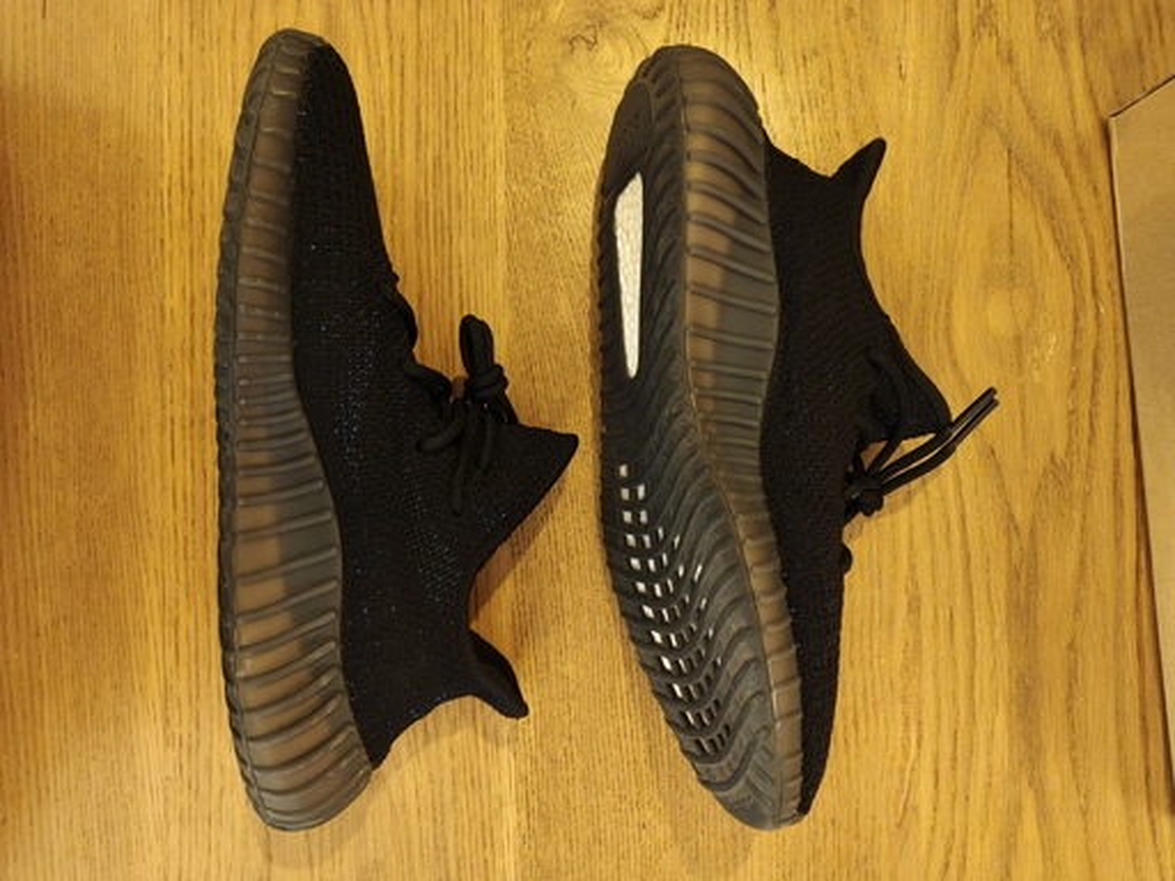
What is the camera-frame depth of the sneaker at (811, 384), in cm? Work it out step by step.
Edges: (730, 65), (745, 825)
Actual span parallel to the image plane ≈ 29.7 cm
Span in the image = √((745 - 730)² + (825 - 65)²) = 760 px
Focal length ≈ 810 px
Distance from the camera = focal length · actual span / span in the image = 810 · 29.7 / 760 = 31.7 cm
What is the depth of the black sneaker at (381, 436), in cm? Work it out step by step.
Edges: (301, 30), (321, 823)
Actual span parallel to the image plane ≈ 31.0 cm
Span in the image = √((321 - 301)² + (823 - 30)²) = 793 px
Distance from the camera = focal length · actual span / span in the image = 810 · 31.0 / 793 = 31.7 cm
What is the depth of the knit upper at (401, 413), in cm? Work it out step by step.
Edges: (328, 45), (433, 709)
Actual span parallel to the image plane ≈ 26.5 cm
Span in the image = √((433 - 328)² + (709 - 45)²) = 672 px
Distance from the camera = focal length · actual span / span in the image = 810 · 26.5 / 672 = 31.9 cm
